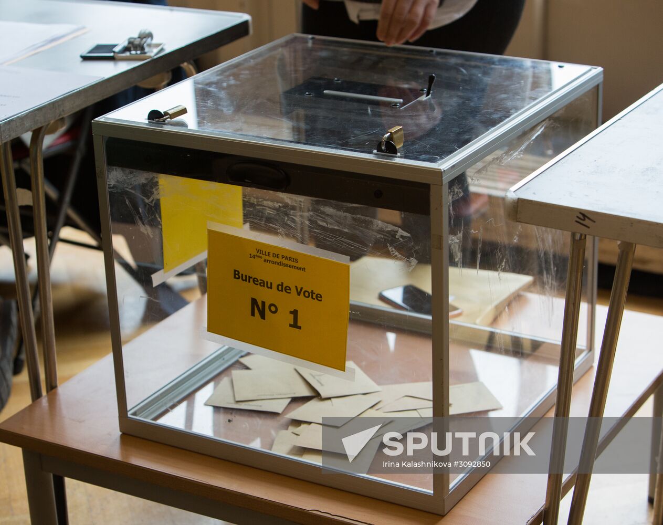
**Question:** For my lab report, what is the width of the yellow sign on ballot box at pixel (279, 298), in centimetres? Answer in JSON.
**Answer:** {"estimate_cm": 21.6}

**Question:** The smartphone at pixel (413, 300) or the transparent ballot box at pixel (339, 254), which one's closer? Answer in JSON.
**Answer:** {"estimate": "transparent ballot box"}

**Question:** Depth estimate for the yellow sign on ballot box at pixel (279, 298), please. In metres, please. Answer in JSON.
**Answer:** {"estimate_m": 1.668}

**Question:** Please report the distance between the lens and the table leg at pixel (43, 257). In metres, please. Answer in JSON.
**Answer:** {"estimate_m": 1.909}

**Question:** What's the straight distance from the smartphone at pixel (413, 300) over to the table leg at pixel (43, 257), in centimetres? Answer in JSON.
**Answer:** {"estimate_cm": 55.0}

